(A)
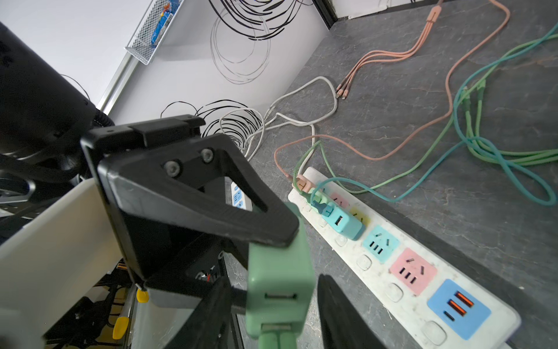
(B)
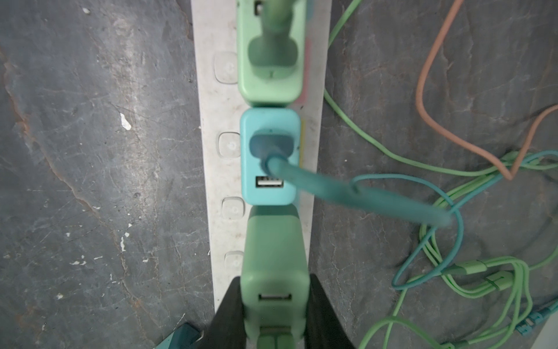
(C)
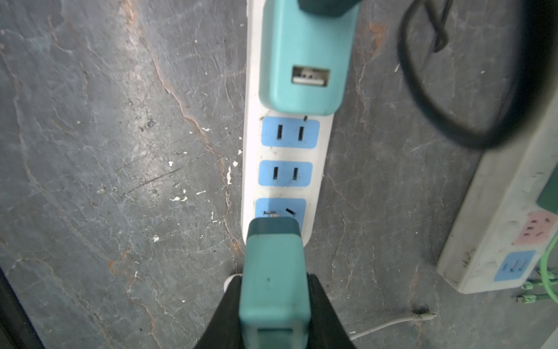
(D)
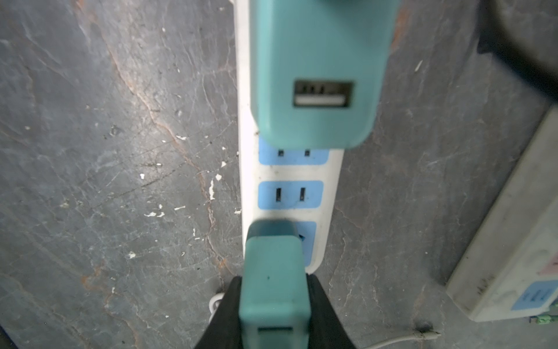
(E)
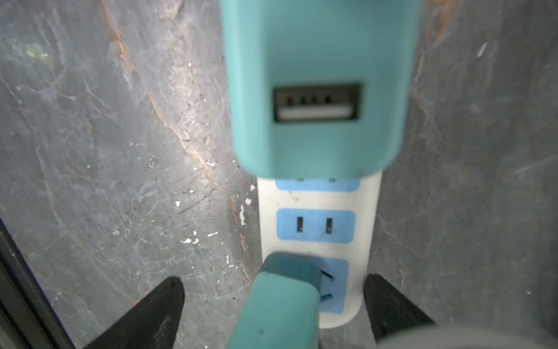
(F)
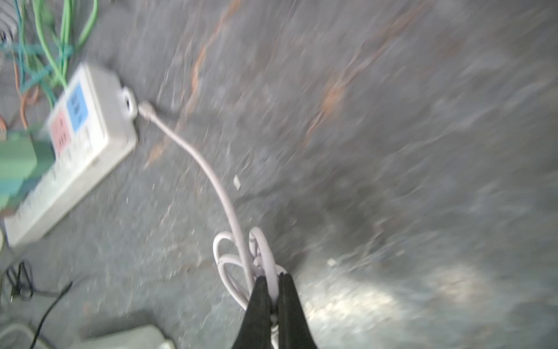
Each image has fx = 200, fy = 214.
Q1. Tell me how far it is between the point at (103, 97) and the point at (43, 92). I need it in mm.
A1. 216

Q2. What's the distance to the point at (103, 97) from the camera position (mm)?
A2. 180

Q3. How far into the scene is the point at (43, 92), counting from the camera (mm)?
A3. 287

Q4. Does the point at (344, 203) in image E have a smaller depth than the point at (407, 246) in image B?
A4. Yes

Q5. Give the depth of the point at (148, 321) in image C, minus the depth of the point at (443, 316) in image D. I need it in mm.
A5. -35

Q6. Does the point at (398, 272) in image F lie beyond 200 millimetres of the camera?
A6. No

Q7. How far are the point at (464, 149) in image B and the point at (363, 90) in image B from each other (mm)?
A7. 116

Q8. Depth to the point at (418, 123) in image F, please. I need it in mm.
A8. 99

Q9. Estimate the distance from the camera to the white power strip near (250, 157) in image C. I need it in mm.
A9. 116

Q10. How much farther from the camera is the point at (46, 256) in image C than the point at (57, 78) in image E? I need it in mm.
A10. 48

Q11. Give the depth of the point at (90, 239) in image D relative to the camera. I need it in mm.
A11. 133

